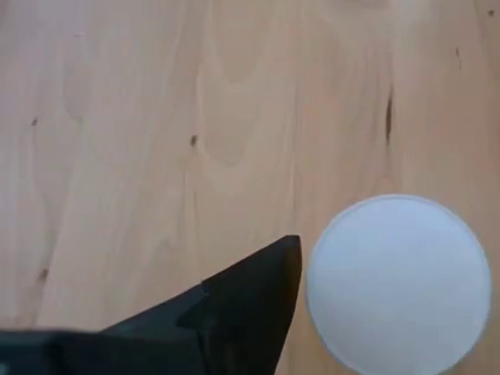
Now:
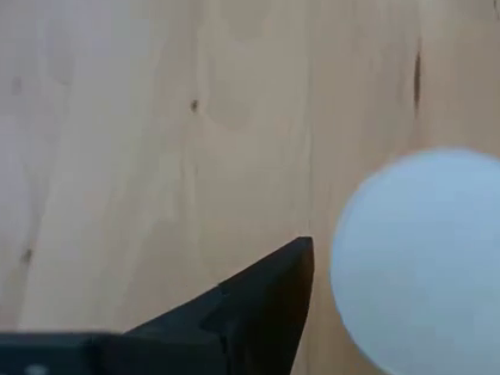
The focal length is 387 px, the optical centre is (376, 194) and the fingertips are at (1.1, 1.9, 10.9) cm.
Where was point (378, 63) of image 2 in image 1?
[355, 107]
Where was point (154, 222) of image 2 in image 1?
[157, 241]
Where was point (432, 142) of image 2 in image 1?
[401, 174]
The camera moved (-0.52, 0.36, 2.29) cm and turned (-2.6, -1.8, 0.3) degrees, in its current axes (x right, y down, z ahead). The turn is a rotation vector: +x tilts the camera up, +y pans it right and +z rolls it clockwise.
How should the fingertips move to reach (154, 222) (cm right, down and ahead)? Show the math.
Same point in image 1: (157, 241)
Lens distortion: small
Without the rotation = (157, 241) rotated by (2.6, 1.8, -0.3) degrees = (174, 224)
Disparity in x = 174 − 154 = 20 px
Pixels from centre = 174 − 376 = -202 px
Depth = (focal length × move right − pixels from centre × move ahead) / disparity = (387 × (-0.52) − (-202) × 2.29) / 20 = (-201.24 − (-462.58)) / 20 = 261.34 / 20 = 13.1 cm
Right of the camera = (x − centre x) × depth / focal length = (154 − 376) × 13.1 / 387 = -7.5 cm
Down from the camera = (y − centre y) × depth / focal length = (222 − 194) × 13.1 / 387 = 0.9 cm
Offset = (right, down, depth) − fingertips = (-7.5, 0.9, 13.1) − (1.1, 1.9, 10.9) = (-8.6, -1.0, 2.2) cm
Would the fingertips close on that exact spot? no
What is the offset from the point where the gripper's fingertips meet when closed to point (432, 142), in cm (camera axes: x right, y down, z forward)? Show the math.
Same point in image 1: (401, 174)
Lens distortion: small
Without the rotation = (401, 174) rotated by (2.6, 1.8, -0.3) degrees = (413, 156)
Disparity in x = 413 − 432 = -19 px
Pixels from centre = 413 − 376 = 37 px
Depth = (focal length × move right − pixels from centre × move ahead) / disparity = (387 × (-0.52) − 37 × 2.29) / (-19) = (-201.24 − 84.73) / (-19) = -285.97 / (-19) = 15.1 cm
Right of the camera = (x − centre x) × depth / focal length = (432 − 376) × 15.1 / 387 = 2.2 cm
Down from the camera = (y − centre y) × depth / focal length = (142 − 194) × 15.1 / 387 = -2.0 cm
Offset = (right, down, depth) − fingertips = (2.2, -2.0, 15.1) − (1.1, 1.9, 10.9) = (1.1, -3.9, 4.2) cm
Would the fingertips close on that exact spot? no
